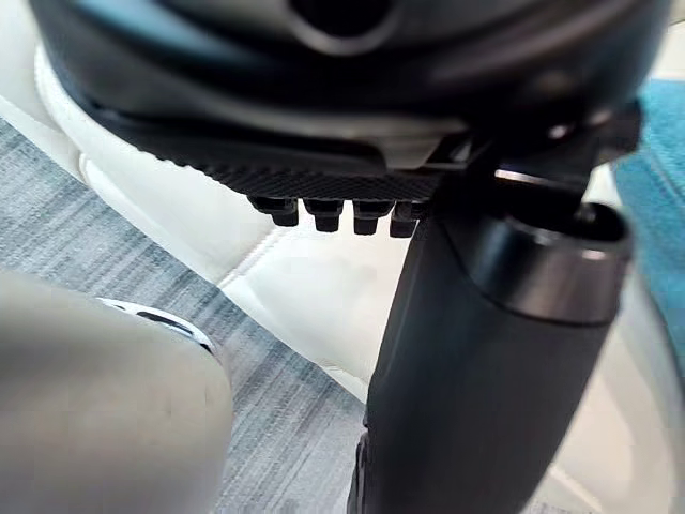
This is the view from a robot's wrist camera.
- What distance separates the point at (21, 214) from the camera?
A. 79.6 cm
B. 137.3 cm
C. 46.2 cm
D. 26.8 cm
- C
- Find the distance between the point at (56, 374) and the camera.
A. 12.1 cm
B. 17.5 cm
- A
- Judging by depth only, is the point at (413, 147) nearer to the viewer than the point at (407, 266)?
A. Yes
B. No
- A
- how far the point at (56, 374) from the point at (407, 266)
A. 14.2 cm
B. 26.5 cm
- A
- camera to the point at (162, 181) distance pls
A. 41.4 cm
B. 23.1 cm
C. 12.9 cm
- B
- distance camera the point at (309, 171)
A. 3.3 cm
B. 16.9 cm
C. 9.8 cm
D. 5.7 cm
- D
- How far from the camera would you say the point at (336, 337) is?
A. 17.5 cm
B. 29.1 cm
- B
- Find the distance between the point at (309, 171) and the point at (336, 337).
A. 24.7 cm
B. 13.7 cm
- A
